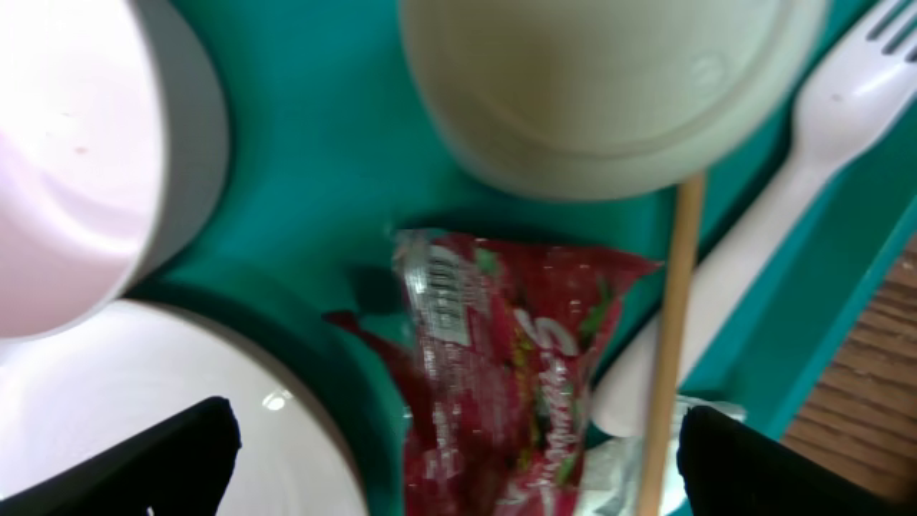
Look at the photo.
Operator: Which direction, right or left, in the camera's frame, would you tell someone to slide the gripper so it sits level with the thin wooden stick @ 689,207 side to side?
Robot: right
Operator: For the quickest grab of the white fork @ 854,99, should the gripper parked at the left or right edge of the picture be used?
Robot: right
